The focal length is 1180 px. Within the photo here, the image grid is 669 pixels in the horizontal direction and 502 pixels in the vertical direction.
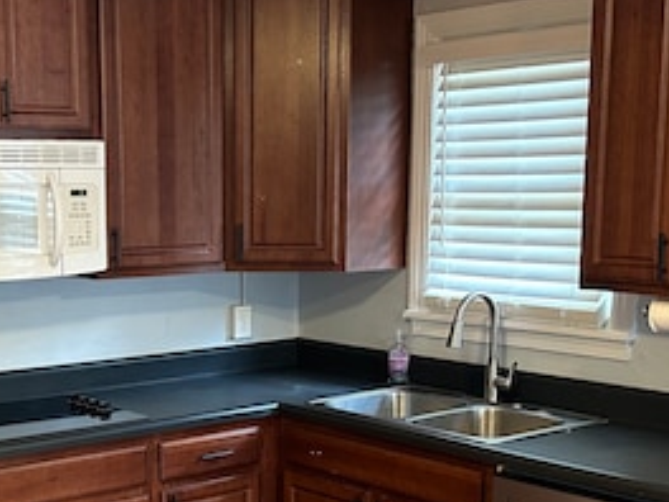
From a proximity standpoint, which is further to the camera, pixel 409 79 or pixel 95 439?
pixel 409 79

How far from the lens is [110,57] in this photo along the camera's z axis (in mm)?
3758

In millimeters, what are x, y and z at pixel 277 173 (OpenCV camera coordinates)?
(-199, -260, 4094)

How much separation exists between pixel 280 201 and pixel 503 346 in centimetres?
89

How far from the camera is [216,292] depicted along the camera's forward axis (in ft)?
14.6

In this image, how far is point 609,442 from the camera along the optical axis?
3.33 m

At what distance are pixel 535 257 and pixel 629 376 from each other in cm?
52

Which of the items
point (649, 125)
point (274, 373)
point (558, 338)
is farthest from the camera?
point (274, 373)

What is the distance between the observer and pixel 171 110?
12.9 ft

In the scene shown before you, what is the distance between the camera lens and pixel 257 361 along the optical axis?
15.0ft

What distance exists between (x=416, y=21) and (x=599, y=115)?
1075 millimetres

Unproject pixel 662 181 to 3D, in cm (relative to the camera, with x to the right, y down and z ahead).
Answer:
(83, -17, 318)

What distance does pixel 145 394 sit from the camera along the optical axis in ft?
13.3

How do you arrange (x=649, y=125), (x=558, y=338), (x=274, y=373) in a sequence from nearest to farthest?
1. (x=649, y=125)
2. (x=558, y=338)
3. (x=274, y=373)

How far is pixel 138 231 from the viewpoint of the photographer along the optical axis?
3.85 metres

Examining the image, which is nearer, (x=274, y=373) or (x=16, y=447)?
(x=16, y=447)

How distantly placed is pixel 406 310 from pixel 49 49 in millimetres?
1556

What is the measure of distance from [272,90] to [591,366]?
1.39m

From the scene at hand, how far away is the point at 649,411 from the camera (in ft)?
11.6

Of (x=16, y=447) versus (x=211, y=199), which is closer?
(x=16, y=447)

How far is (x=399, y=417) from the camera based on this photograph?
401cm

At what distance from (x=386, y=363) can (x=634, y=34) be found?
1565mm

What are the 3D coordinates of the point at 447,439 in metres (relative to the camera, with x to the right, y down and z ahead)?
(0.32, 0.53, 3.34)
